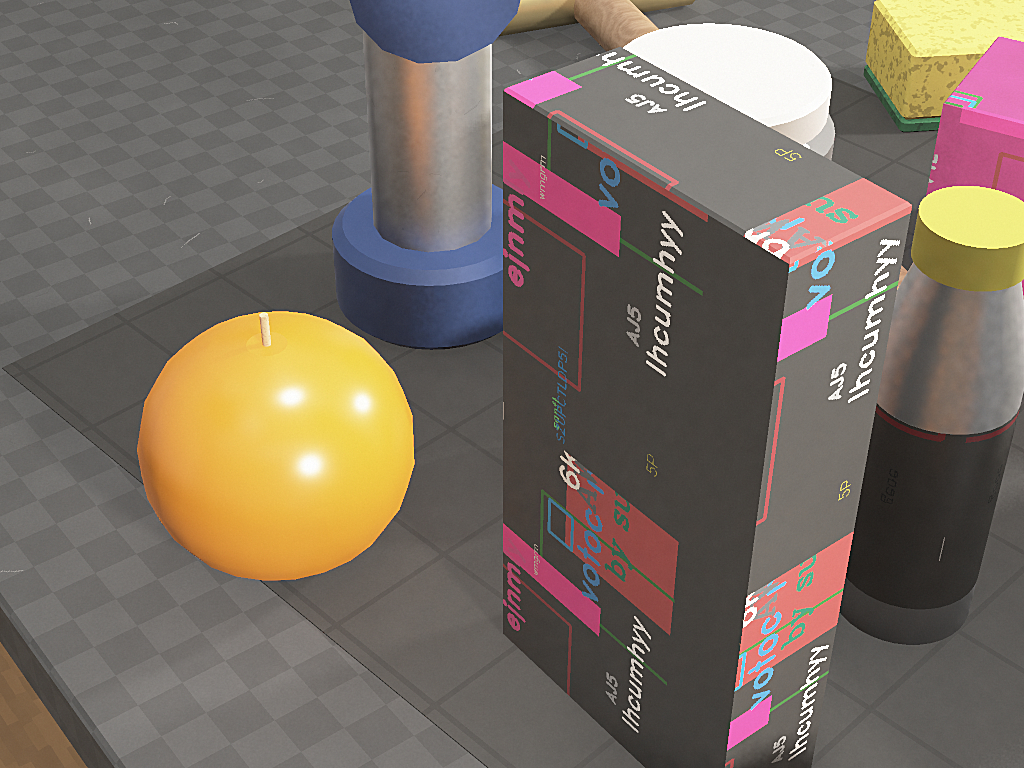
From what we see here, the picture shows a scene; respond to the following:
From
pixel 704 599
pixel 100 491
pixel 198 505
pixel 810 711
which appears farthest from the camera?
pixel 100 491

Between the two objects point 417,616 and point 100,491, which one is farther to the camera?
point 100,491

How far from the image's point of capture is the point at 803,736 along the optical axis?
431mm

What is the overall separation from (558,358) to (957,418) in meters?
0.111

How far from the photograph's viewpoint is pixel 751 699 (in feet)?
1.315

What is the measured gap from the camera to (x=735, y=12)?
825 mm

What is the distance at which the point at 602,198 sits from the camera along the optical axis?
14.13 inches

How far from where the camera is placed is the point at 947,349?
421mm

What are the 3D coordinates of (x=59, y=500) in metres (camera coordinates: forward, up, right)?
(0.531, -0.038, -0.148)

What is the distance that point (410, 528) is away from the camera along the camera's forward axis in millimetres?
521

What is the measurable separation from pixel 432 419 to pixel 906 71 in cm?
28.9

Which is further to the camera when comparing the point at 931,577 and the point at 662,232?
the point at 931,577

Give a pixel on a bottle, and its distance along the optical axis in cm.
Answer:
(941,420), 43.0 cm

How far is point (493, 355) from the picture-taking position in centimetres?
59.4

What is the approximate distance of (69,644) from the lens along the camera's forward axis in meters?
0.481

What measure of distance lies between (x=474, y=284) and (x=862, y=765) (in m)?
0.221

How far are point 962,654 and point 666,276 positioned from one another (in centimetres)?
19.1

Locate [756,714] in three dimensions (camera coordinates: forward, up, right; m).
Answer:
(0.407, -0.082, 0.061)
